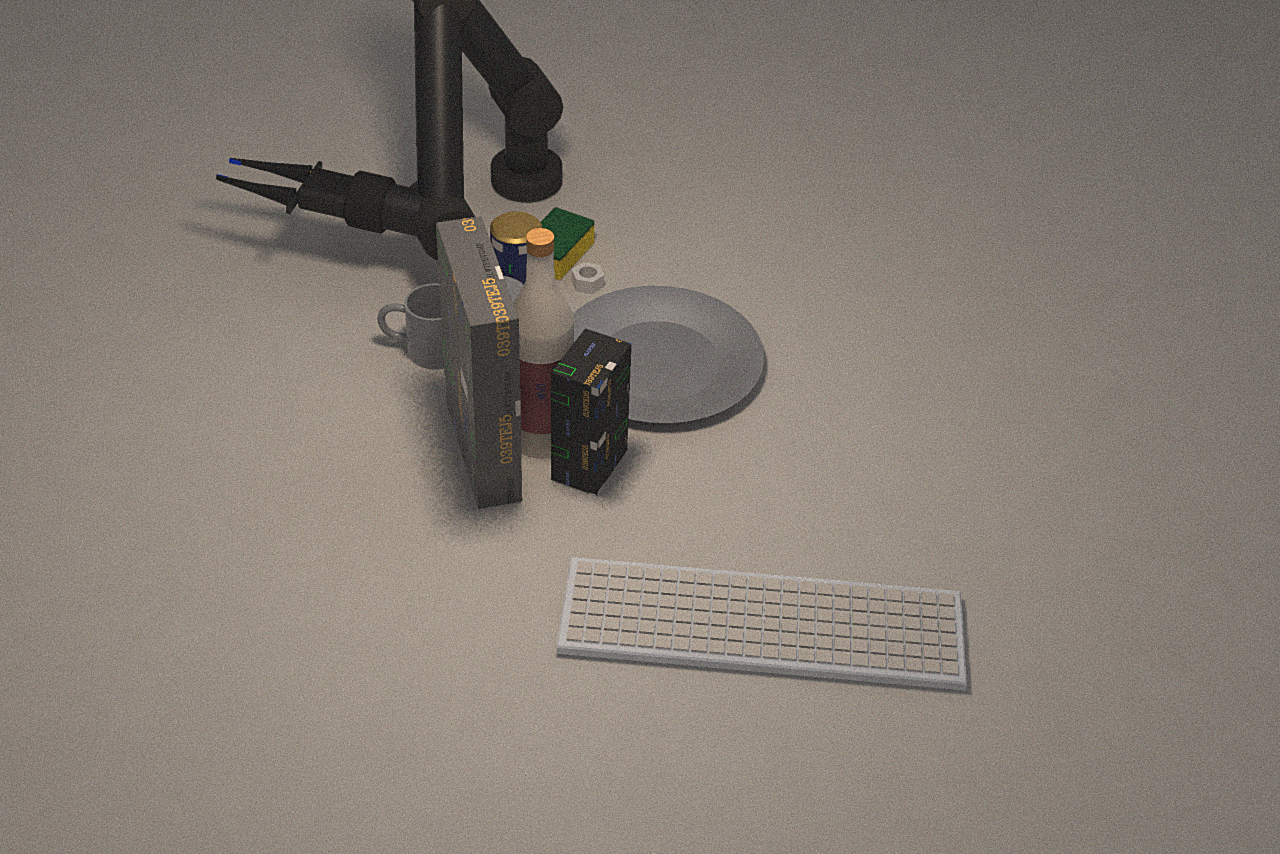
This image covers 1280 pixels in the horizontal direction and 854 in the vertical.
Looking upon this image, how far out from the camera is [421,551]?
1.923m

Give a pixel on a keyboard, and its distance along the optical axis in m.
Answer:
(763,623), 1.846 m

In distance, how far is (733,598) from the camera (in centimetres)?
186.6

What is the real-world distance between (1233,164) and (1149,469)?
2.303 ft

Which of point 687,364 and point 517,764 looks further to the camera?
point 687,364

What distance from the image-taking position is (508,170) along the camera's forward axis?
94.57 inches

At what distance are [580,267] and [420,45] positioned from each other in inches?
13.91

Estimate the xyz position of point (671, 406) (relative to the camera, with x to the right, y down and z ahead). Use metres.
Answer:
(0.039, -0.025, 2.098)

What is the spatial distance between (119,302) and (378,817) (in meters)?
0.879

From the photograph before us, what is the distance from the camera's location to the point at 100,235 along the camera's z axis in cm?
232.0

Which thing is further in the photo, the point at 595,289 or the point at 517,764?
the point at 595,289

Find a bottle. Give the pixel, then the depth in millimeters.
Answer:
[540,341], 1911 millimeters

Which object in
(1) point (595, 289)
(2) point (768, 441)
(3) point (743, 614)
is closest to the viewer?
(3) point (743, 614)

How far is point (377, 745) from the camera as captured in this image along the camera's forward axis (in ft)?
5.677

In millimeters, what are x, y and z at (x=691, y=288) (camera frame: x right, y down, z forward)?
(69, -185, 2281)

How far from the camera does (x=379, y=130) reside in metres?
2.524

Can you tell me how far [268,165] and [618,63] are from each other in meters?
0.677

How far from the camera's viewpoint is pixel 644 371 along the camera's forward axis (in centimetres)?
215.1

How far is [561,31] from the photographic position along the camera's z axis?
108.06 inches
